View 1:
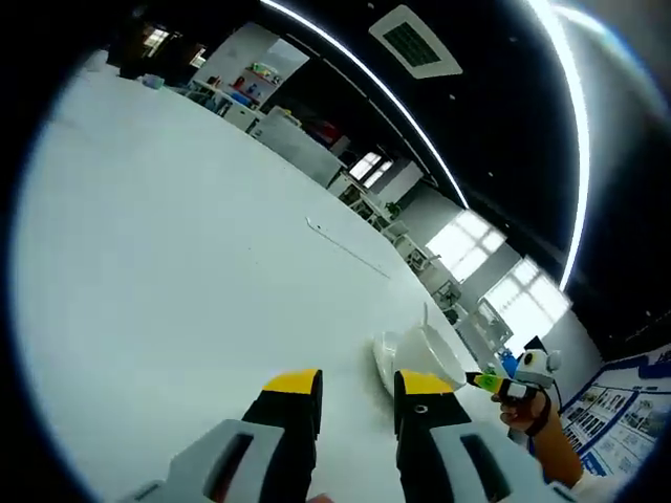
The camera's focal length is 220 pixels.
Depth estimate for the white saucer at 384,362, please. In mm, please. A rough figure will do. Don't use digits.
Two hundred twenty-three millimetres
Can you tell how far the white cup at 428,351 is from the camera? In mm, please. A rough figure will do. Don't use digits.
One hundred ninety-three millimetres
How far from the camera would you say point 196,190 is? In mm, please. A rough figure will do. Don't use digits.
Two hundred twenty-seven millimetres
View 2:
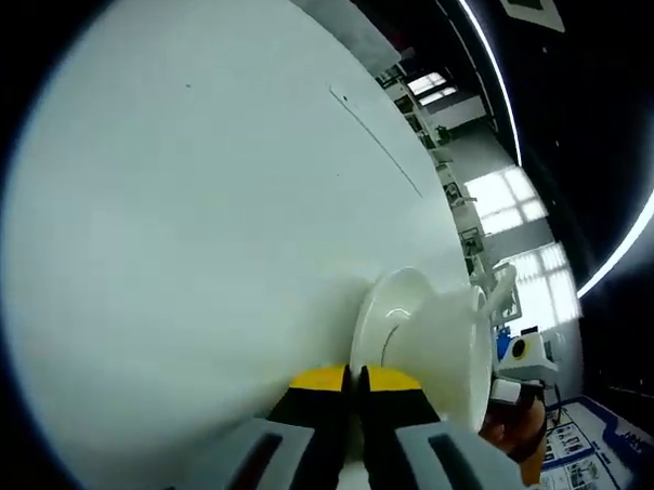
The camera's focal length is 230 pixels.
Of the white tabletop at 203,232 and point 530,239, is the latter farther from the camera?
Yes
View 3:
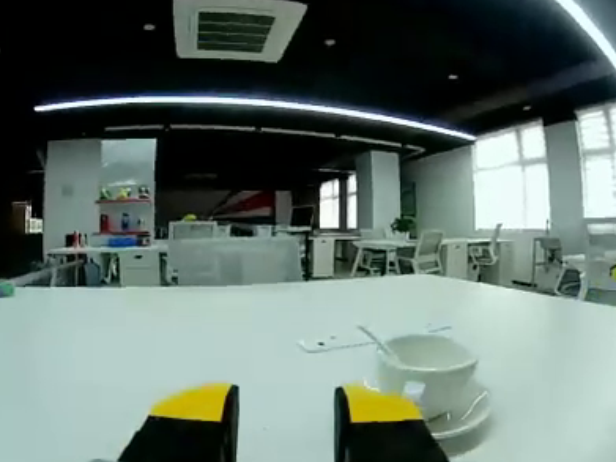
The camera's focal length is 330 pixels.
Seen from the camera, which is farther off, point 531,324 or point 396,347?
Point 531,324
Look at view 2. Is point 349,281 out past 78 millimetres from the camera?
Yes
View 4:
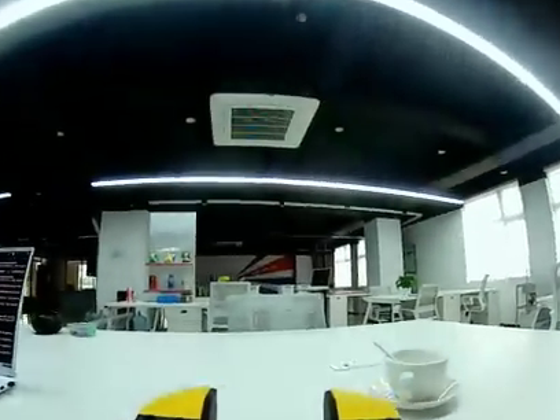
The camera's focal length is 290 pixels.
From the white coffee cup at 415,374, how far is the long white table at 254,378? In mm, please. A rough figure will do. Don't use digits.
Three hundred twenty-three millimetres
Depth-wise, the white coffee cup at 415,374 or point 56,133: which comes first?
The white coffee cup at 415,374
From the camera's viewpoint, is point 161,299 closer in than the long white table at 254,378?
No
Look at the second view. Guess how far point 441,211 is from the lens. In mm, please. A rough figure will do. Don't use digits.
Five hundred ninety-two millimetres
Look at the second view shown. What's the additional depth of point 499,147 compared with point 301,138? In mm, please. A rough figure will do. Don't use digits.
Four thousand ninety millimetres
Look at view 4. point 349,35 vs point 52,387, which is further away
Point 349,35
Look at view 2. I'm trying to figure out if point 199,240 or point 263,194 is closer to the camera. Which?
Point 199,240
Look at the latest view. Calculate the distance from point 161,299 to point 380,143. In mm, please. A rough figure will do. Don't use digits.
Three thousand five hundred twelve millimetres
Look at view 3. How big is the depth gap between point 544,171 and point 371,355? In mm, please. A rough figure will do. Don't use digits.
Three thousand six hundred ninety-seven millimetres
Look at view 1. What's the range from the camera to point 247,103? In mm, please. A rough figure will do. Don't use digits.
Two thousand three hundred fourteen millimetres
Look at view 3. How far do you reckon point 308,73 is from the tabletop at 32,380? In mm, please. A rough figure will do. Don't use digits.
Three thousand six hundred sixty-five millimetres
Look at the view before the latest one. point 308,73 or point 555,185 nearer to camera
Point 308,73
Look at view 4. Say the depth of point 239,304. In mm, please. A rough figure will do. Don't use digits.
One thousand two hundred twenty-five millimetres
